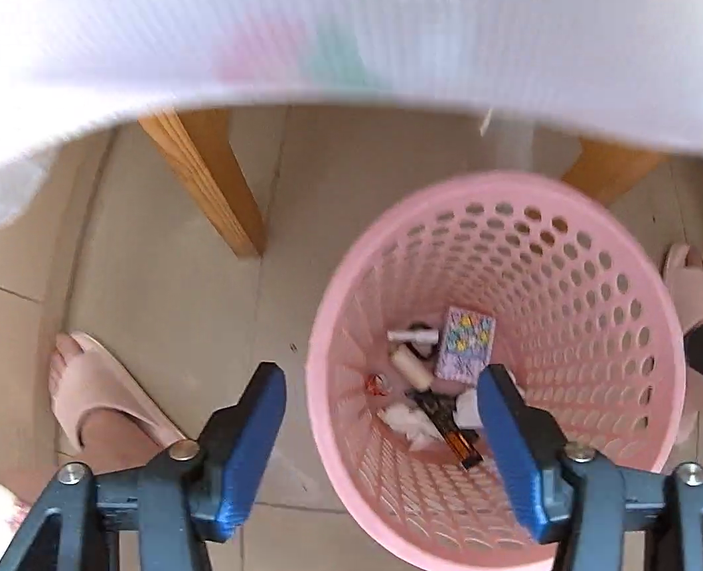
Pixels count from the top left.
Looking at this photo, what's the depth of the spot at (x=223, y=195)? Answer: 30 cm
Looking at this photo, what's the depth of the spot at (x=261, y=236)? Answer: 43 cm
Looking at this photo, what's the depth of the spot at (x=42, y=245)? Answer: 36 cm
